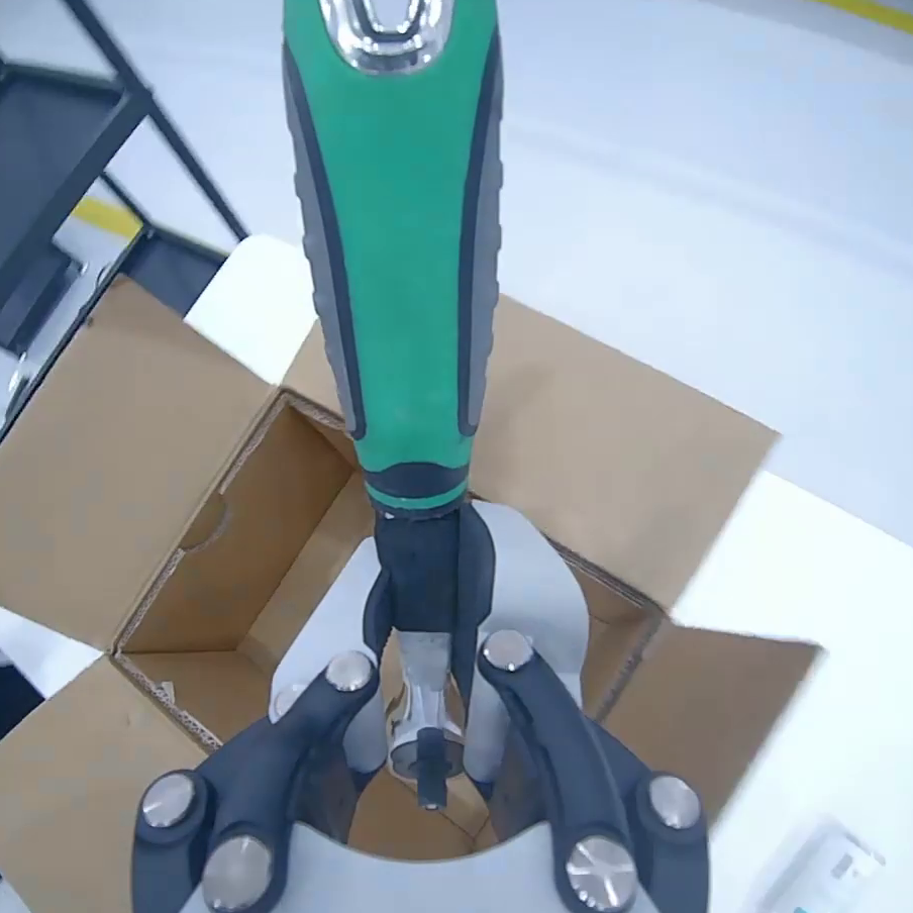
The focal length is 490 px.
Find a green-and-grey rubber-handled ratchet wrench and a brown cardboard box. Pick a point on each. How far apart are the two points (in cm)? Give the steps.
Green-and-grey rubber-handled ratchet wrench: at (393, 113), depth ≈ 6.1 cm
Brown cardboard box: at (169, 509), depth ≈ 34.9 cm
Offset in the image plane ≈ 18.9 cm
Depth offset = 34.9 - 6.1 = 28.8 cm
Straight-line distance = sqrt(offset in the image plane^2 + depth offset^2) = sqrt(18.9^2 + 28.8^2) = 34.4 cm
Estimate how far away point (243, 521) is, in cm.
40.0
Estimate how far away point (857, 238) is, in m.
1.057
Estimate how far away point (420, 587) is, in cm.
11.5
